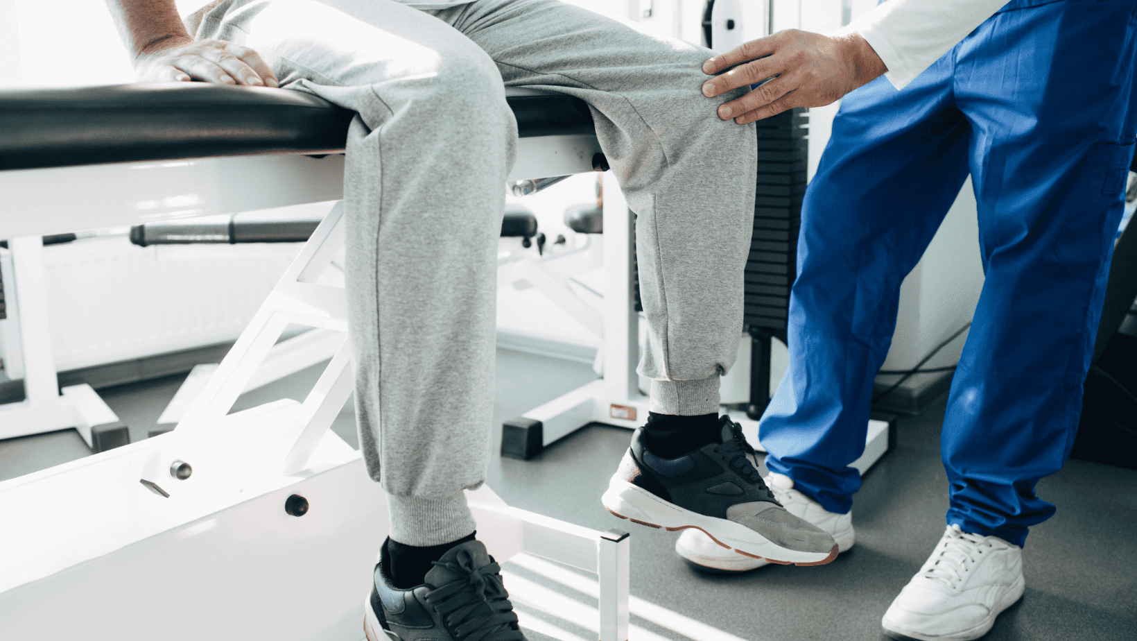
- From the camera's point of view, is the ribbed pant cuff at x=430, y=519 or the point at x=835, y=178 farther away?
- The more distant is the point at x=835, y=178.
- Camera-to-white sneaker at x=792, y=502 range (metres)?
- 1.66 m.
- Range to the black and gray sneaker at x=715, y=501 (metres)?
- The black and gray sneaker at x=715, y=501 sits about 1.33 m away.
